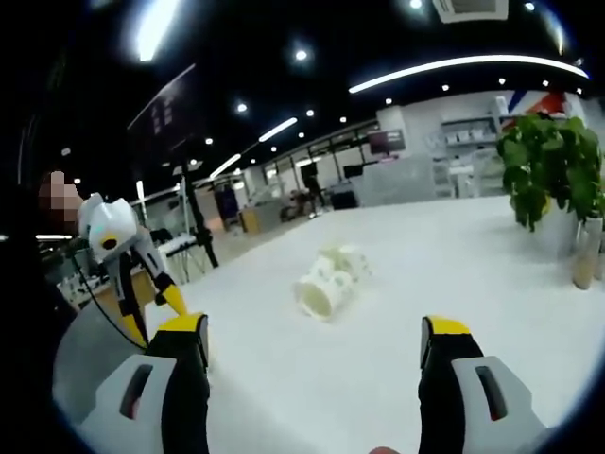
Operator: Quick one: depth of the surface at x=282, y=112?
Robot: 3.789 meters
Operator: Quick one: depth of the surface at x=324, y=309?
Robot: 0.314 meters
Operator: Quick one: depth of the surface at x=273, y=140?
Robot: 5.435 meters
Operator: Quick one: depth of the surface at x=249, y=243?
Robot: 4.608 meters
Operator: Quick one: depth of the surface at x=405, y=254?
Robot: 0.458 meters
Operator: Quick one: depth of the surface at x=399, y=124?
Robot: 4.254 meters
